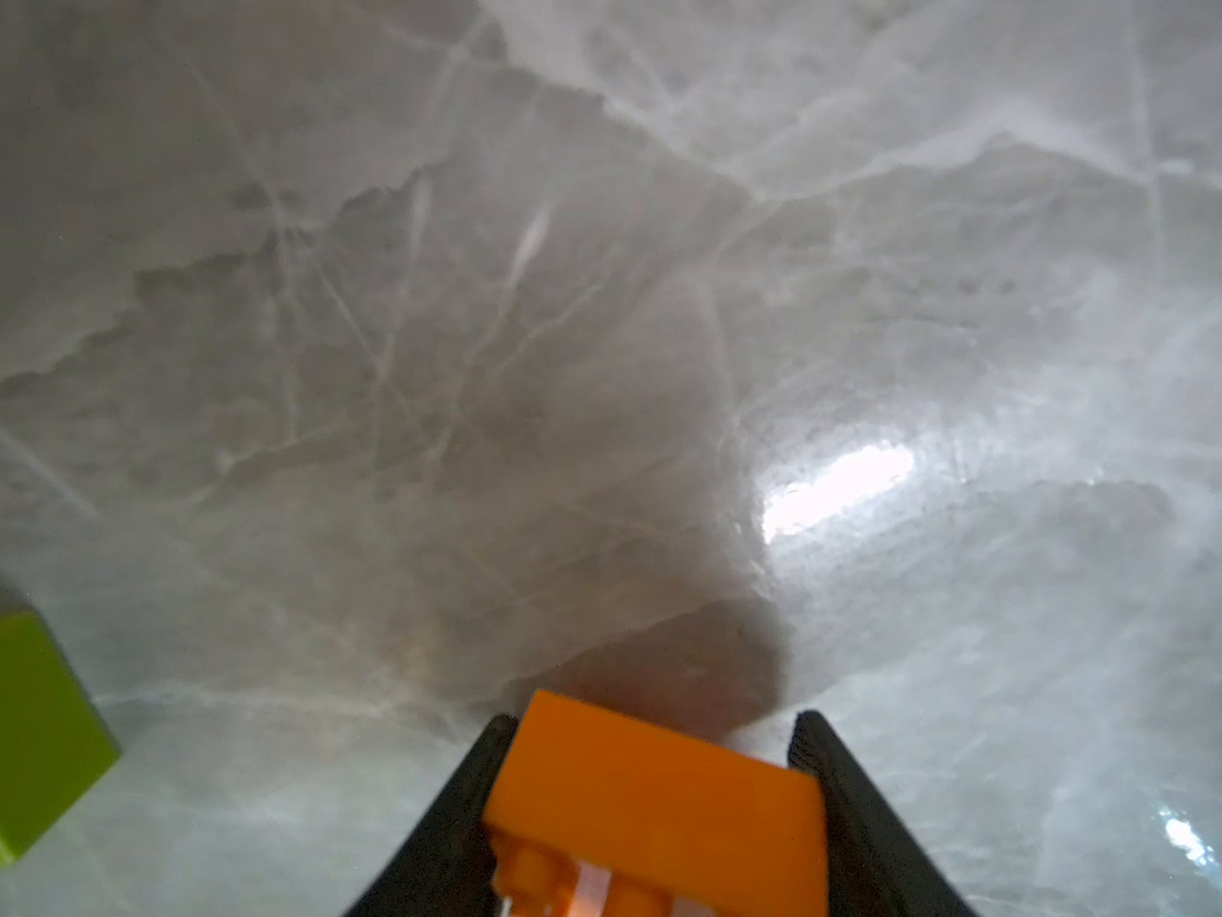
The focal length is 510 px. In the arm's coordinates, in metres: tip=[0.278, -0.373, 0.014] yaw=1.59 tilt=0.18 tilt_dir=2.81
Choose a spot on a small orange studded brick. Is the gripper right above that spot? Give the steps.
Small orange studded brick: pixel (651, 803)
Going straight down, the gripper lands at: (650, 711)
Offset right in the image ≈ -0.002 m
Offset up in the image ≈ 0.013 m (measured in the arm's xy plane; from this camera angle, the point appears below the landing spot)
Image right, in the arm's axes = (cos(yaw), sin(yaw)) = (cos(1.59), sin(1.59)) = (-0.019, 1.000)
Image up, in the arm's axes = (-sin(yaw), cos(yaw)) = (-1.000, -0.019)
Move = offset right × image right + offset up × image up = -0.002 × (-0.019, 1.000) + 0.013 × (-1.000, -0.019) = (-0.013, -0.002) m
Target = tip + move = (0.278, -0.373) + (-0.013, -0.002) = (0.265, -0.375) m
Distance to move = √((-0.013)² + (-0.002)²) = 0.013 m
Lined up (within 0.02 m)? 0.013 < 0.02, so yes
